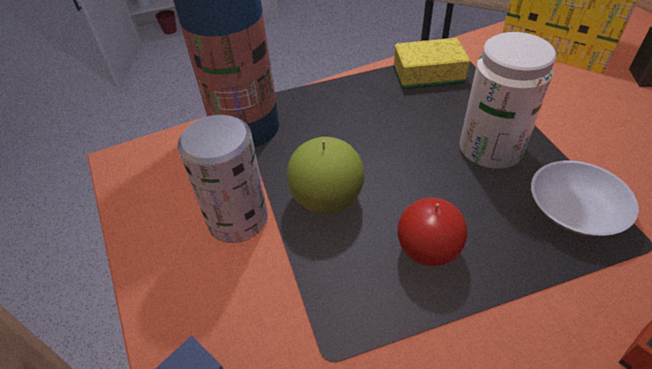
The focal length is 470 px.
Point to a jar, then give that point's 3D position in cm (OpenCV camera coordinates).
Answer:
(506,98), at (17.9, -8.5, 46.4)

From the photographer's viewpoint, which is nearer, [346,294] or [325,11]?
[346,294]

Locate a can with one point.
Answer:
[224,177]

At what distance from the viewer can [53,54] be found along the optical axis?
220.7 cm

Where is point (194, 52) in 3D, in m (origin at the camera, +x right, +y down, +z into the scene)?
(-0.138, -0.139, 0.491)

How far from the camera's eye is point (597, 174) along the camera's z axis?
0.504 meters

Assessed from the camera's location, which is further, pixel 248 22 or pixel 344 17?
pixel 344 17

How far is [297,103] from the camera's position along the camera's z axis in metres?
0.640

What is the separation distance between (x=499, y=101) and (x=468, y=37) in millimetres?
313

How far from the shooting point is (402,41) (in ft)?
7.091

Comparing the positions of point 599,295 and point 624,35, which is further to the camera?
point 624,35

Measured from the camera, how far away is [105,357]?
3.912 feet

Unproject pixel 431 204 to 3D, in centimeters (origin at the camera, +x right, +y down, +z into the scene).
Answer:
(9.8, 1.9, 43.1)

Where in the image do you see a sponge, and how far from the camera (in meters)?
(430, 63), 0.625 meters

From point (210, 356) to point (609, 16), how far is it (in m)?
0.628

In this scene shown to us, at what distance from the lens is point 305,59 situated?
6.857ft

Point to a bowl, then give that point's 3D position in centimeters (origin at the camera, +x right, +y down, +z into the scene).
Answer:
(584, 198), at (27.7, 1.5, 50.0)

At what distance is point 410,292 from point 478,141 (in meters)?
0.192

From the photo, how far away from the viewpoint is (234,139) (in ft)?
1.351

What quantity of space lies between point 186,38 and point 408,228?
30.0 centimetres

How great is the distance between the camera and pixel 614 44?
2.049 feet
